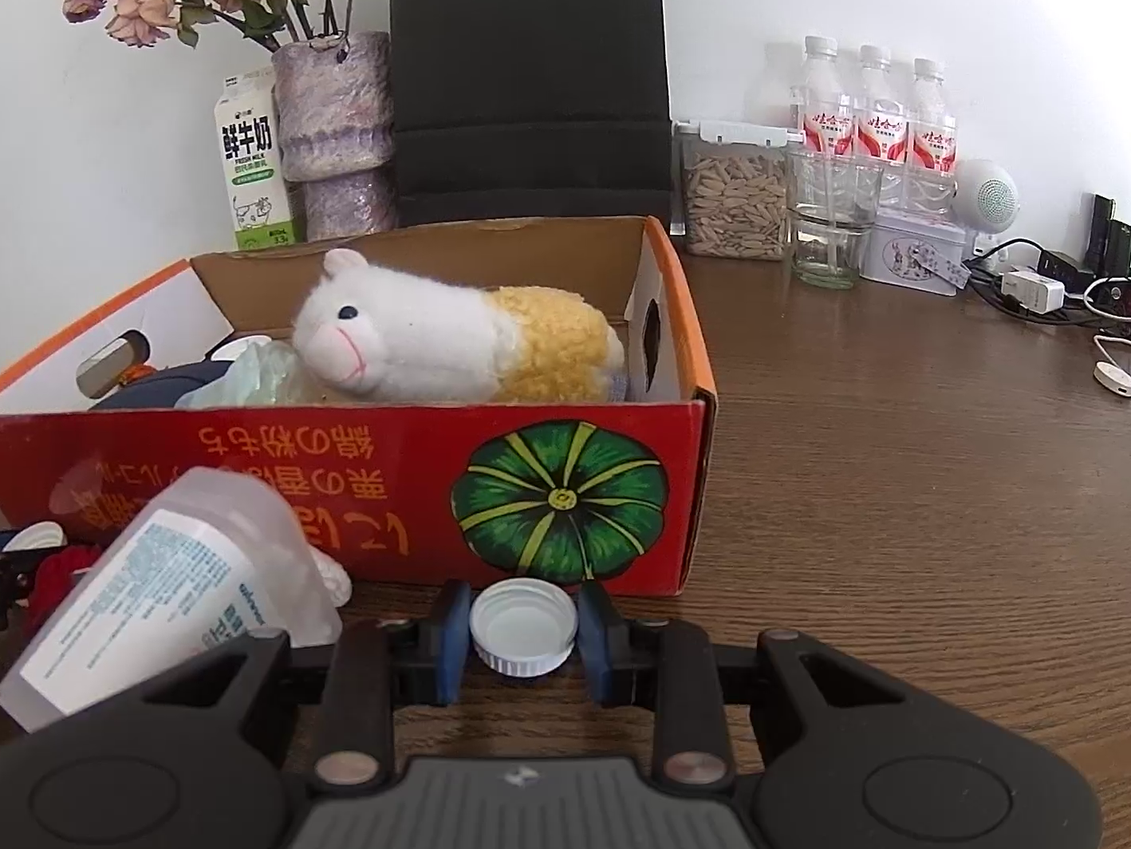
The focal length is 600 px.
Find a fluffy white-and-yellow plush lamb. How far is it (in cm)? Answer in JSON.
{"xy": [443, 341], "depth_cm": 19.4}
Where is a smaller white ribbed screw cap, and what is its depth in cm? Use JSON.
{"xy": [523, 625], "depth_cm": 12.7}
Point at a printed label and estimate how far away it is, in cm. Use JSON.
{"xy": [180, 596], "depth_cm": 10.1}
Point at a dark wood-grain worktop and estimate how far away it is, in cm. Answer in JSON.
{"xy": [922, 516], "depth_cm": 20.0}
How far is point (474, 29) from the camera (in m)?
0.434
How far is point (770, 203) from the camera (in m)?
0.466
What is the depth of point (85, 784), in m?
0.043
